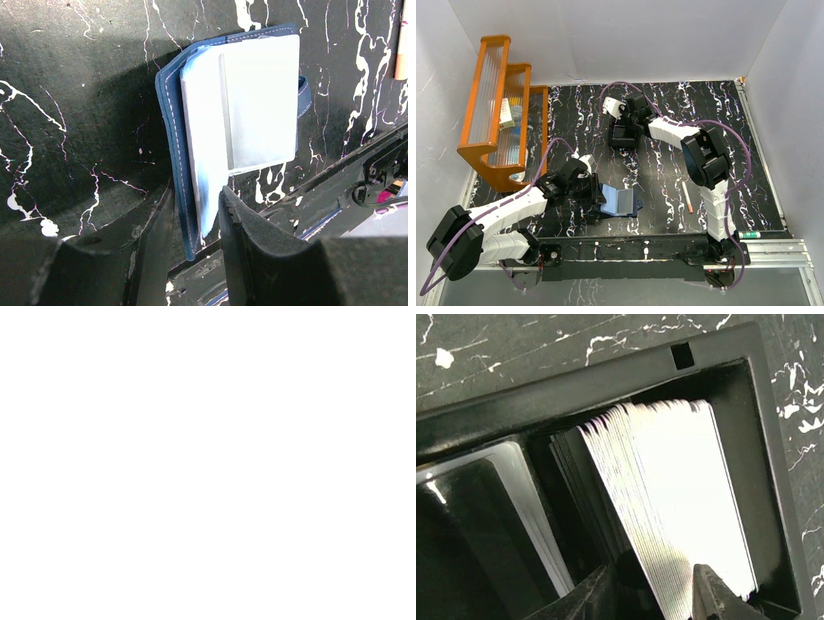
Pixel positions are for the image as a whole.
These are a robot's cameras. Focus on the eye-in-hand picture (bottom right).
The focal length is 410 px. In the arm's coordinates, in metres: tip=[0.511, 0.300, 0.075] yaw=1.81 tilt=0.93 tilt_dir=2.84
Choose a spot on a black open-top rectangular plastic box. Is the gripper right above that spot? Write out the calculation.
Black open-top rectangular plastic box: at (746, 387)
Spot straight below the gripper: (635, 566)
Offset right in the picture ≈ 0.052 m
Offset up in the picture ≈ 0.072 m
Picture right, in the arm's axes = (cos(yaw), sin(yaw)) = (cos(1.81), sin(1.81)) = (-0.237, 0.972)
Picture up, in the arm's axes = (-sin(yaw), cos(yaw)) = (-0.972, -0.237)
Move = offset right × picture right + offset up × picture up = 0.052 × (-0.237, 0.972) + 0.072 × (-0.972, -0.237) = (-0.082, 0.033) m
Target = tip + move = (0.511, 0.300) + (-0.082, 0.033) = (0.429, 0.333) m
Distance to move = √((-0.082)² + 0.033²) = 0.088 m
Lined up (within 0.02 m)? 0.088 ≥ 0.02, so no
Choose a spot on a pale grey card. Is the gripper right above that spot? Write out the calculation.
Pale grey card: at (532, 514)
Spot straight below the gripper: (635, 566)
Offset right in the picture ≈ -0.030 m
Offset up in the picture ≈ 0.020 m
Picture right, in the arm's axes = (cos(yaw), sin(yaw)) = (cos(1.81), sin(1.81)) = (-0.237, 0.972)
Picture up, in the arm's axes = (-sin(yaw), cos(yaw)) = (-0.972, -0.237)
Move = offset right × picture right + offset up × picture up = -0.030 × (-0.237, 0.972) + 0.020 × (-0.972, -0.237) = (-0.012, -0.034) m
Target = tip + move = (0.511, 0.300) + (-0.012, -0.034) = (0.499, 0.266) m
Distance to move = √((-0.012)² + (-0.034)²) = 0.036 m
Lined up (within 0.02 m)? 0.036 ≥ 0.02, so no
